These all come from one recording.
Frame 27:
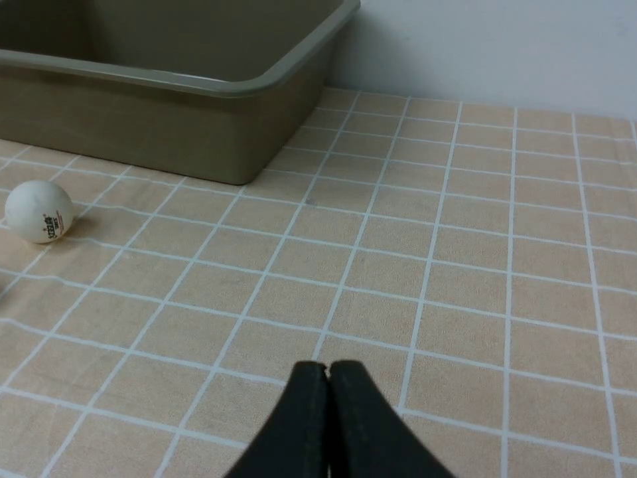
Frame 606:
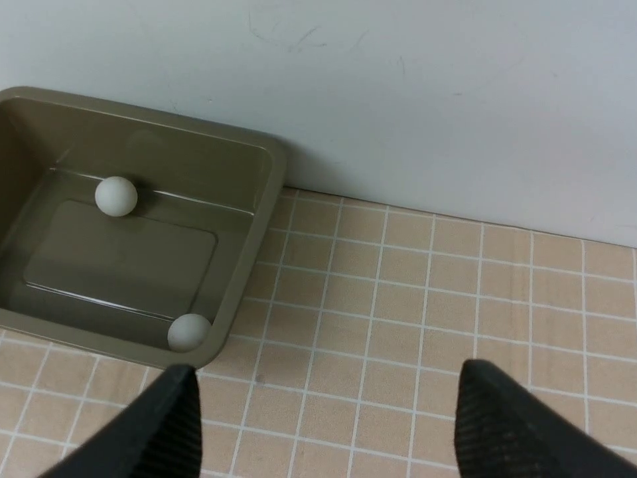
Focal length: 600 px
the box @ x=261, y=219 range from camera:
50.9 cm
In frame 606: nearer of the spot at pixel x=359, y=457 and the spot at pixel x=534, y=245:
the spot at pixel x=359, y=457
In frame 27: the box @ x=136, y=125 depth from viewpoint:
42.9 cm
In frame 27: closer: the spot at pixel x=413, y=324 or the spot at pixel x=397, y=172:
the spot at pixel x=413, y=324
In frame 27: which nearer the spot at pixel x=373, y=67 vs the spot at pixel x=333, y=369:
the spot at pixel x=333, y=369
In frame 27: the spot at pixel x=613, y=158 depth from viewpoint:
48.0 cm
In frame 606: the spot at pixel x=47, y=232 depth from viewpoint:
61.0 cm
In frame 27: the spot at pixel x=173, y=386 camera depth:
29.8 cm
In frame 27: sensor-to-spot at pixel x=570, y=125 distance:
52.5 cm
